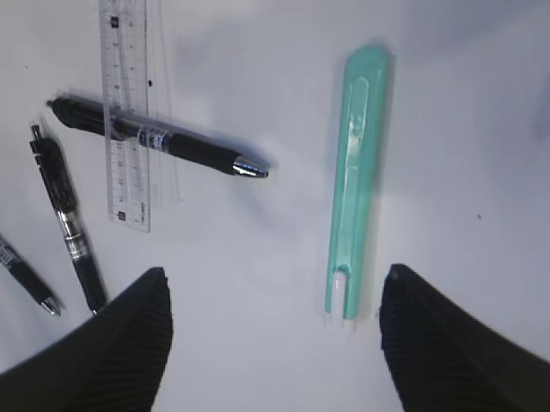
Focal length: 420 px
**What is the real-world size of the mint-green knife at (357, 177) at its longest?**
3.8 in

